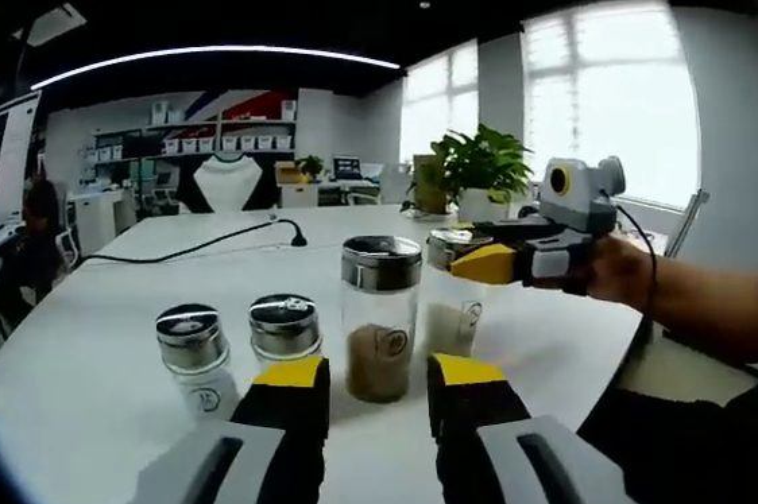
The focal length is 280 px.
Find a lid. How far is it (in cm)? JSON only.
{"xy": [379, 263], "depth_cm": 16.6}
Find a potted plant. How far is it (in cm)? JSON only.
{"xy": [487, 171], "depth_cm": 88.4}
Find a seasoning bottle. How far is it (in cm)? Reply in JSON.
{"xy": [193, 347], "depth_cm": 11.7}
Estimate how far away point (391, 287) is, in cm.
17.0
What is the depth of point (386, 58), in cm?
384.4
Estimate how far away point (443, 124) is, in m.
3.419
